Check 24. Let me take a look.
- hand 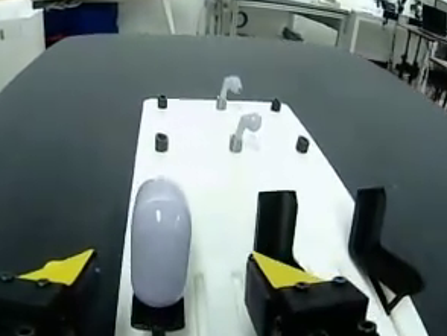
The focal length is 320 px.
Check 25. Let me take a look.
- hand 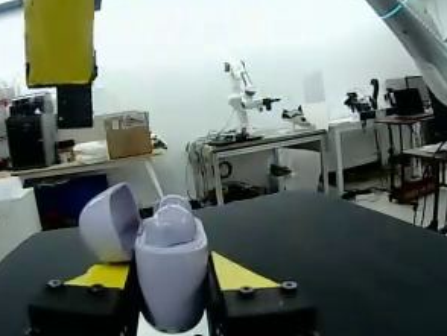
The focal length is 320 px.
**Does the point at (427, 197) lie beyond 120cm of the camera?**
yes

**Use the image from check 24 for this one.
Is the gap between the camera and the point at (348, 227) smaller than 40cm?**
yes

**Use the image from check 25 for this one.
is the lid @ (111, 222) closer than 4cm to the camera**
no

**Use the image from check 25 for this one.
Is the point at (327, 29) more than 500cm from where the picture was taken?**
no

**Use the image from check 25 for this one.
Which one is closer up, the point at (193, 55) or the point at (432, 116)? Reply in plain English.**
Checking the point at (193, 55) against the point at (432, 116), the one with less depth is the point at (432, 116).

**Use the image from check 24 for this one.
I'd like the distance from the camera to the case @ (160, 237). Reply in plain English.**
Measured from the camera, the case @ (160, 237) is 11.2cm away.

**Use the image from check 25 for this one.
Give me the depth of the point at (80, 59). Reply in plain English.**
From the lens, the point at (80, 59) is about 8.4cm away.

